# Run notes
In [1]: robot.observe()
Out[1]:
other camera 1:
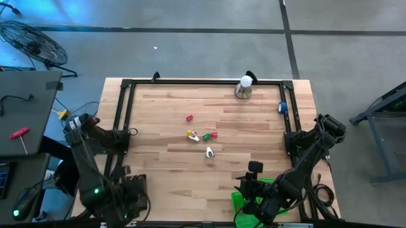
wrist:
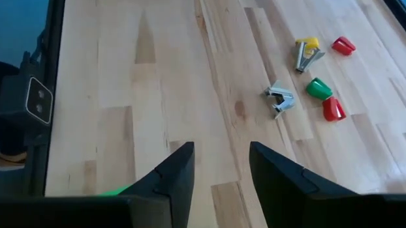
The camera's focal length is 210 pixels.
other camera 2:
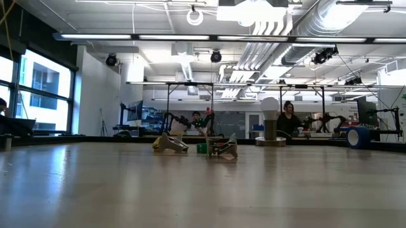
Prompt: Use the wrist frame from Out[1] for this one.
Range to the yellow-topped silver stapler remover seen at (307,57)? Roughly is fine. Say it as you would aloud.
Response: fifteen inches

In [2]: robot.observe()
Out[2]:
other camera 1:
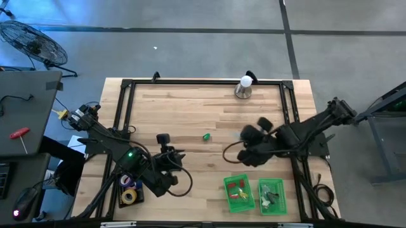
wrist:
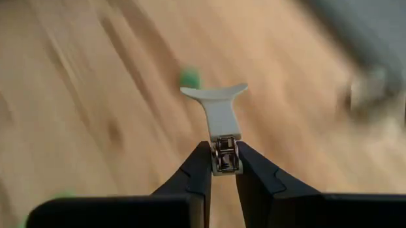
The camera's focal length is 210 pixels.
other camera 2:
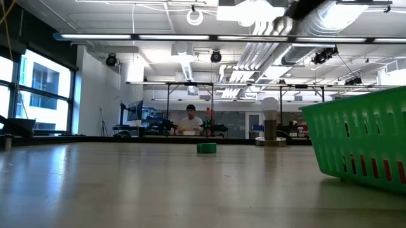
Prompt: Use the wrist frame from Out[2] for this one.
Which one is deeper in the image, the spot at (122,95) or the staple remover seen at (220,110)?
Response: the spot at (122,95)

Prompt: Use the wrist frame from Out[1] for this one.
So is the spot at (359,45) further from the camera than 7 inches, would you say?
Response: yes

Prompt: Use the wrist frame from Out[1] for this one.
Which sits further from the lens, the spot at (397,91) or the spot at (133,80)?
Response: the spot at (397,91)

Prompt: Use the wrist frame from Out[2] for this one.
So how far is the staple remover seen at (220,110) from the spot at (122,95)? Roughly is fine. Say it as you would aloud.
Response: twelve inches

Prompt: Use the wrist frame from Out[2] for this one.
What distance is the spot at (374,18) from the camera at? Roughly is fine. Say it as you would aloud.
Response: twenty inches

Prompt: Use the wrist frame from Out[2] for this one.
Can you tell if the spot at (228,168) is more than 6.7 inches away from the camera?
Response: no

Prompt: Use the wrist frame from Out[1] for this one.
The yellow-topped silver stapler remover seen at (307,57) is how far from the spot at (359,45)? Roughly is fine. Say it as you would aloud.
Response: seven inches

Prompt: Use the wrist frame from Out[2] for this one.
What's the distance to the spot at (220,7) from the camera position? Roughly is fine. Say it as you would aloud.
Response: eighteen inches

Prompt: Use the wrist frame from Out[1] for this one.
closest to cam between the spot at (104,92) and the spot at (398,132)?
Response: the spot at (104,92)

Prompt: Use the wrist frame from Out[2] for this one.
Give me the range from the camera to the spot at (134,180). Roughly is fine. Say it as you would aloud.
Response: thirteen inches

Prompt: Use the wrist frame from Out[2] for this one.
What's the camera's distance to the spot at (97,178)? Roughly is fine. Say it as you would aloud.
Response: twelve inches

